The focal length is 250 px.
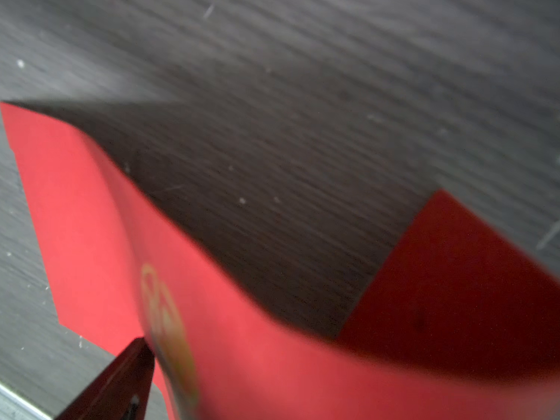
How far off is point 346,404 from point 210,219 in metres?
0.063

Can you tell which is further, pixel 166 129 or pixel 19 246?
pixel 19 246

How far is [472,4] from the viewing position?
0.187ft

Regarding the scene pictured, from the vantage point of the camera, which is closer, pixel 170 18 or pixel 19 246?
pixel 170 18

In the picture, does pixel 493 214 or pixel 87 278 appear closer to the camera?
pixel 493 214

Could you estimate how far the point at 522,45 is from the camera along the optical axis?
5.9 cm

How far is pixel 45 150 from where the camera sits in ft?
0.273

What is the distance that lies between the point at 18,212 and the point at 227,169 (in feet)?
0.349

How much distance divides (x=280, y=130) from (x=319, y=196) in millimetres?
22

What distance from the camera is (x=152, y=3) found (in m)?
0.064

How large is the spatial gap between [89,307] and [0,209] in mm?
60

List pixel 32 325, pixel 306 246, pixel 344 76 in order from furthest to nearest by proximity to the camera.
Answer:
1. pixel 32 325
2. pixel 306 246
3. pixel 344 76

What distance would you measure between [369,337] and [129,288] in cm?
9.3

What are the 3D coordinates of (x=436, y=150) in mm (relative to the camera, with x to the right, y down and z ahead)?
(39, -14, 69)

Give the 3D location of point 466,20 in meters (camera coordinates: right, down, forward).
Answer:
(0.040, -0.038, 0.058)

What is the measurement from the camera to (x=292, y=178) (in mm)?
77

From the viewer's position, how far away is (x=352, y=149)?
0.071 m

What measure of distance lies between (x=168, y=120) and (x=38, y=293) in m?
0.127

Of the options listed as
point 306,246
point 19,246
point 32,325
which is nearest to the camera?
point 306,246

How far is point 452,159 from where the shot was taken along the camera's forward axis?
6.9cm

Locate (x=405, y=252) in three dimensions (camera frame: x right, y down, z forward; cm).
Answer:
(3.5, 1.1, 7.6)

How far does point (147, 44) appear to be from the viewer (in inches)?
2.69

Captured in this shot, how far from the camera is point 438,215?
71 millimetres
